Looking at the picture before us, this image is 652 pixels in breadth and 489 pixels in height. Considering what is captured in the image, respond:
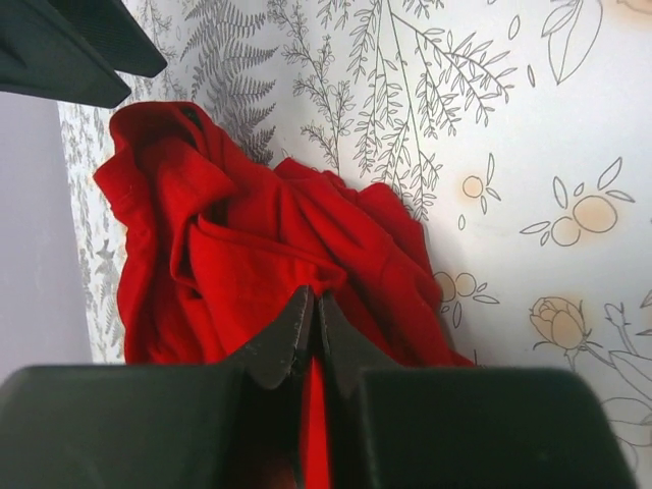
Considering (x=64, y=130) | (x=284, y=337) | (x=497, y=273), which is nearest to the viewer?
(x=284, y=337)

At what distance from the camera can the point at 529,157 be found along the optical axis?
14.1 cm

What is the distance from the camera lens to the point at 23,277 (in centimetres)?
50.2

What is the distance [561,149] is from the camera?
0.439 feet

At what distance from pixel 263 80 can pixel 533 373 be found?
0.235m

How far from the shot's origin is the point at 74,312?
0.536m

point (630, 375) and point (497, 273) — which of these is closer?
point (630, 375)

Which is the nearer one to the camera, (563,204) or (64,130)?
(563,204)

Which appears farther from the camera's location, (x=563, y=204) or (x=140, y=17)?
(x=140, y=17)

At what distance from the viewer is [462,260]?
16.2cm

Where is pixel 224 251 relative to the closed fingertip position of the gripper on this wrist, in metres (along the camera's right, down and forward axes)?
(-0.037, -0.017, 0.017)

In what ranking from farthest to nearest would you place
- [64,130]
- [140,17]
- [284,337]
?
[64,130] → [140,17] → [284,337]

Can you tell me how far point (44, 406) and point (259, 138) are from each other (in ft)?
0.742

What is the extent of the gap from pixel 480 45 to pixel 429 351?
4.60 inches

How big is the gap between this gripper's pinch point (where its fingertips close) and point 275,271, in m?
0.023

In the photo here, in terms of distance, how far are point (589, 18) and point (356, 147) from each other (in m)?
0.099

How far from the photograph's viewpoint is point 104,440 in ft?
0.097

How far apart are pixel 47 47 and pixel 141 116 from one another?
0.065 meters

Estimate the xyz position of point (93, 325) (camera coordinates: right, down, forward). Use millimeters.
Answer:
(-285, 98, 502)

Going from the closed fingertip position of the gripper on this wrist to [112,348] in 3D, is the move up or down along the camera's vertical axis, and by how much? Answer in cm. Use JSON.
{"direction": "down", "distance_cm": 9.9}

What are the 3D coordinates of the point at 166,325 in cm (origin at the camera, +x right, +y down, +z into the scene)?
(-8.0, 4.1, 21.1)

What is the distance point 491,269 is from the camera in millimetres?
154

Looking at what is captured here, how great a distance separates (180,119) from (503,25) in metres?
0.155

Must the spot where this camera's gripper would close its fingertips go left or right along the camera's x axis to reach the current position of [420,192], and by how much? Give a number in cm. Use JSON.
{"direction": "right", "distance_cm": 4.5}

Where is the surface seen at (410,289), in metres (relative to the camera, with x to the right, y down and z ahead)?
(0.035, 0.016, 0.150)

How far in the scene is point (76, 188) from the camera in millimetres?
496

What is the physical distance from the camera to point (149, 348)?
21.0 cm
